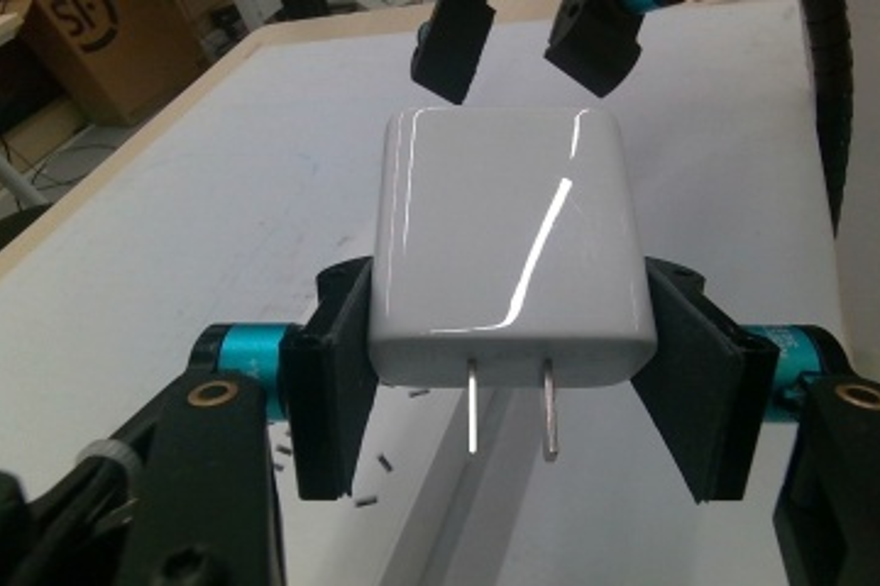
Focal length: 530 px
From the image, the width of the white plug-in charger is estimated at 4.7cm.
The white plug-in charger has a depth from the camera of 8.9cm.
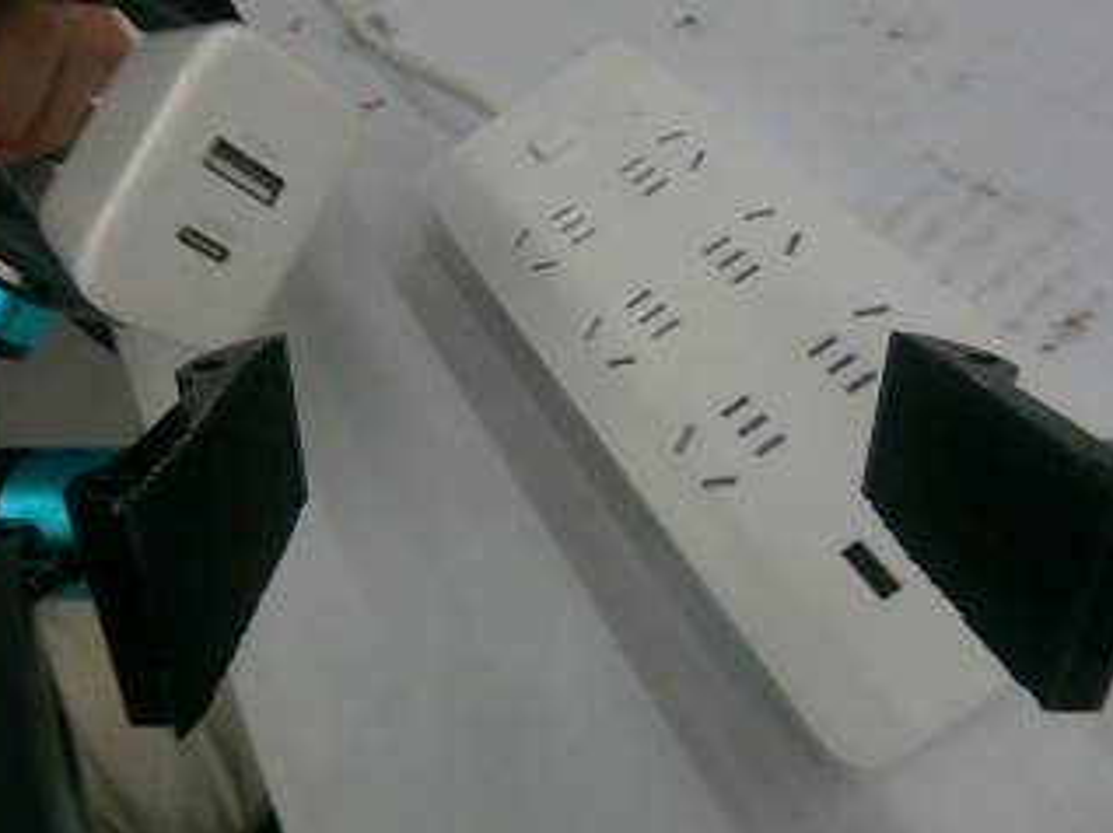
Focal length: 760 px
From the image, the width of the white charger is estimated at 4.6cm.
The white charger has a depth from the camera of 14.3cm.
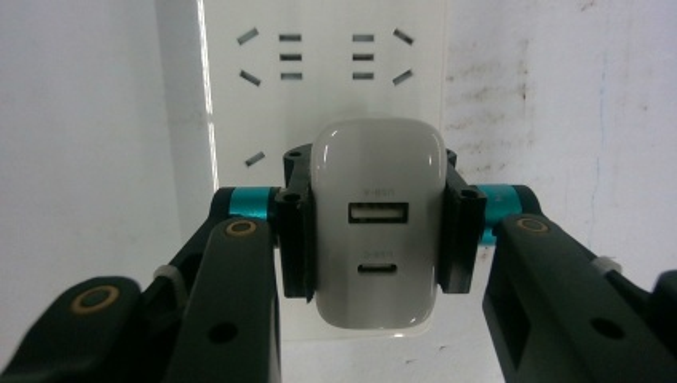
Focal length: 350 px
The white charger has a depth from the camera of 8.5cm.
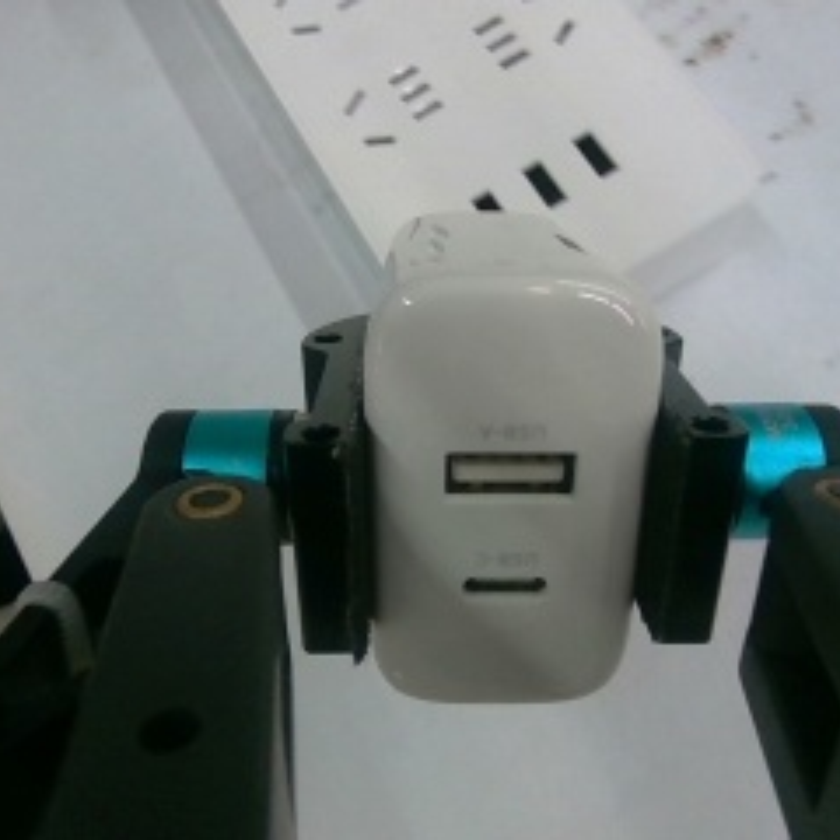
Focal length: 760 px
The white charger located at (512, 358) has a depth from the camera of 8.5cm.
